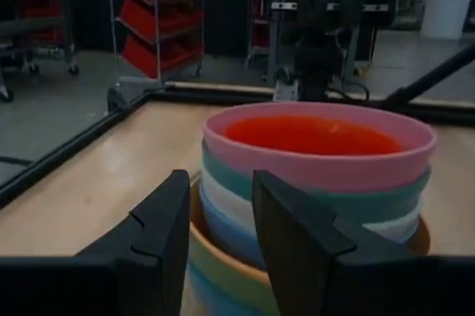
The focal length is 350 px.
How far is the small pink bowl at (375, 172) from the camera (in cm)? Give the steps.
Actual size ~ 12.6 cm
Edge pixels: (205, 137), (428, 155)
Size in the image = sqrt((428 - 205)**2 + (155 - 137)**2) = 224 px
Depth = focal length * actual size / size in the image = 350 * 12.6 / 224 = 19.7 cm
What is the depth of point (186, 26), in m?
3.409
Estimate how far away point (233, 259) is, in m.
0.204
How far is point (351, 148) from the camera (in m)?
0.277
